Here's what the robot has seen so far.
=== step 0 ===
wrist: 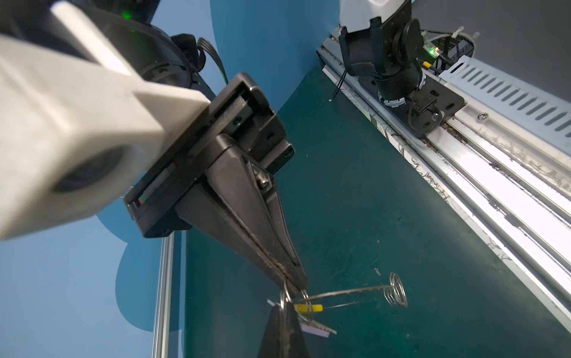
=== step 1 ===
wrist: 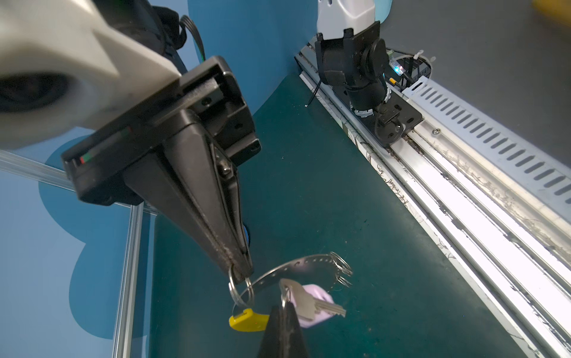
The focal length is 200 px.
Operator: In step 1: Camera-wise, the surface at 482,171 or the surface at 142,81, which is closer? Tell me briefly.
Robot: The surface at 142,81.
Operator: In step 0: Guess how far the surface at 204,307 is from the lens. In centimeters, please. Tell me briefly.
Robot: About 55.8 cm from the camera.
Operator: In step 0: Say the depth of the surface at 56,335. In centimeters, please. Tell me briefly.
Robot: Looks like 43.2 cm.
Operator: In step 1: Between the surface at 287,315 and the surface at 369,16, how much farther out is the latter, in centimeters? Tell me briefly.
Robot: About 17.1 cm.
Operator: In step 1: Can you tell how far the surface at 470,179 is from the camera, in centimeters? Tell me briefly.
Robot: Its depth is about 26.7 cm.
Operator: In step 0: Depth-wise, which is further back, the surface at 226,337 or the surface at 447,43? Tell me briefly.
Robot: The surface at 226,337 is further.
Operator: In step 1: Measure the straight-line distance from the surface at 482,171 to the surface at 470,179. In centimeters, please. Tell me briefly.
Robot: Roughly 1.7 cm in a straight line.
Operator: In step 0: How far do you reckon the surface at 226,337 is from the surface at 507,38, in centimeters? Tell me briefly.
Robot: Estimated: 70.4 cm.
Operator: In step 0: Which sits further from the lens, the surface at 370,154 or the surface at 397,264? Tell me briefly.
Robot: The surface at 370,154 is the more distant one.
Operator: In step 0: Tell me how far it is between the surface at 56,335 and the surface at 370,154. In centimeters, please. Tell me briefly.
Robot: Around 74.4 cm.
